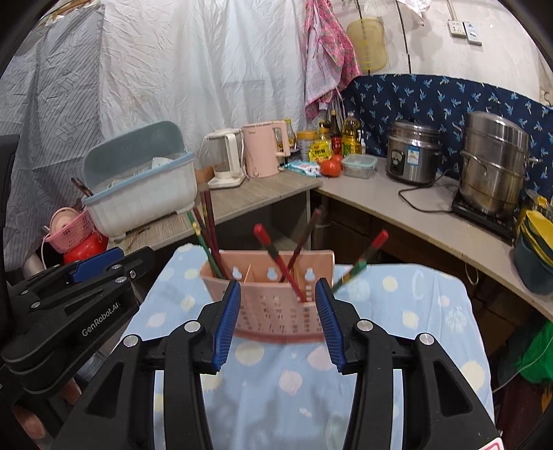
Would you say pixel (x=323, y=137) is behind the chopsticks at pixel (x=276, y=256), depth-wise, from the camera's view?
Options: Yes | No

Yes

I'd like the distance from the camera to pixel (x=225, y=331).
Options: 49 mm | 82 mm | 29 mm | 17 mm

82 mm

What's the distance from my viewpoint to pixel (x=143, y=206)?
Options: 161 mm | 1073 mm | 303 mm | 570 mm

570 mm

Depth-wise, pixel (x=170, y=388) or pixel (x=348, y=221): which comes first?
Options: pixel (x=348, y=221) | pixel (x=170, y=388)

pixel (x=170, y=388)

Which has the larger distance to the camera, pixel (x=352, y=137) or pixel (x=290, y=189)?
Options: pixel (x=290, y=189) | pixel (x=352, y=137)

pixel (x=352, y=137)

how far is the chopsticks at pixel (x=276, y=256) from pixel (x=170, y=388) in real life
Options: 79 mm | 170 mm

170 mm

